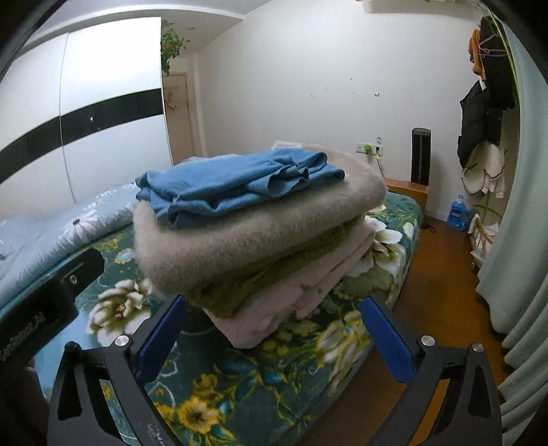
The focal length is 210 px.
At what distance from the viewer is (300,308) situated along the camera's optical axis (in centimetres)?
23.9

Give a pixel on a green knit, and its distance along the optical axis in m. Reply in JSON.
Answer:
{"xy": [274, 278], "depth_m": 0.226}

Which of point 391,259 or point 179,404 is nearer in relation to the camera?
point 179,404

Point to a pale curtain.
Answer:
(521, 240)

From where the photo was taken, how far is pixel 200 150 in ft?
11.319

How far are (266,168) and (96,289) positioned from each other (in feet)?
1.394

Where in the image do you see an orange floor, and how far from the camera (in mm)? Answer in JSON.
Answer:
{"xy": [428, 281], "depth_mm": 839}

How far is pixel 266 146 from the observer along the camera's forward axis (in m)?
2.454

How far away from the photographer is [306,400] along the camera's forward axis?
164 mm

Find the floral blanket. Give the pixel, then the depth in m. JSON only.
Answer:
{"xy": [219, 384], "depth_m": 0.178}

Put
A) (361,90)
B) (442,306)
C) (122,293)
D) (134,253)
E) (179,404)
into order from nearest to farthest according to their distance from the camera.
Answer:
(179,404) → (122,293) → (134,253) → (442,306) → (361,90)

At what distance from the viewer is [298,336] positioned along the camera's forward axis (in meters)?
0.229

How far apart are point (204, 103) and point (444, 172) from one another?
3.555m

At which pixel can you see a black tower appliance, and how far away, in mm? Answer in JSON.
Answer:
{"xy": [420, 156], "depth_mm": 1060}

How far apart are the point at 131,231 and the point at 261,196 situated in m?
0.562

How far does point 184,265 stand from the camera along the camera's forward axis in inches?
6.13

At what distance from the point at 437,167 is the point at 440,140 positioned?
8.99 inches

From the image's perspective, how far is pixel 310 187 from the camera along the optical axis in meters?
0.227

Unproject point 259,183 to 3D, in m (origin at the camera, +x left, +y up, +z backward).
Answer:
(0.013, 0.049, -0.195)

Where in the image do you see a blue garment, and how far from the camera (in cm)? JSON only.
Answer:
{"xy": [236, 185], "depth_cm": 19.8}

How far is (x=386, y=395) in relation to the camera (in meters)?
0.451

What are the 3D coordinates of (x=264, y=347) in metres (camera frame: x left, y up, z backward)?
(0.009, -0.129, -0.219)

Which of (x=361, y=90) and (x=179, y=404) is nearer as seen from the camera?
(x=179, y=404)
